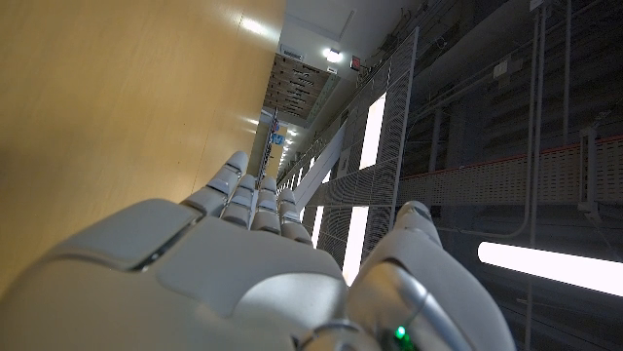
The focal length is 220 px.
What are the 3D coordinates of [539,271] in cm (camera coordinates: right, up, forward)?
(136.1, -49.2, 126.5)

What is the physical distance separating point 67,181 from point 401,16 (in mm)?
5589

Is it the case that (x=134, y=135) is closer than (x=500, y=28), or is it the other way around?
(x=134, y=135)

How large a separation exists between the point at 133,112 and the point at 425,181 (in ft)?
9.441

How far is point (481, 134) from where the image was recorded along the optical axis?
314.0 cm

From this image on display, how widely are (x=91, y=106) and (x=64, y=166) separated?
3.9 centimetres

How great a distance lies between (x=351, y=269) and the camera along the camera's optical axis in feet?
10.689

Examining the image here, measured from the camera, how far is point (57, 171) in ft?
0.433

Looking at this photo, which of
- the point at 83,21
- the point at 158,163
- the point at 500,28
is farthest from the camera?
the point at 500,28

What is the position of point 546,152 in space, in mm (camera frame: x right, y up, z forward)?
(1674, 182, 1511)

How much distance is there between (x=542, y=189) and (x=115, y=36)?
2.204 metres

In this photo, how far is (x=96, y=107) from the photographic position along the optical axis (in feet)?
0.489

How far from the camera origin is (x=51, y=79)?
11.6cm

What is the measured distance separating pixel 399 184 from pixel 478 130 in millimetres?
1396

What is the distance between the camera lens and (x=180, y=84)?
25.9 centimetres

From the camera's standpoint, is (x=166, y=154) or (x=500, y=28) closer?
(x=166, y=154)

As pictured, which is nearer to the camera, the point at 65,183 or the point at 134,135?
the point at 65,183

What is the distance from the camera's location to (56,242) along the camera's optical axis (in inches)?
5.68

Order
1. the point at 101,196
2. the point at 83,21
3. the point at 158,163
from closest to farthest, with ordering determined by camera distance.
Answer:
the point at 83,21, the point at 101,196, the point at 158,163

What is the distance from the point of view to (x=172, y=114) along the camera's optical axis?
0.258 metres

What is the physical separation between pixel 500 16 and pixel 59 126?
3.557m

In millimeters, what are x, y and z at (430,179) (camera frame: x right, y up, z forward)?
(1437, 9, 2518)

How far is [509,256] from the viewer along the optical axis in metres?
1.420
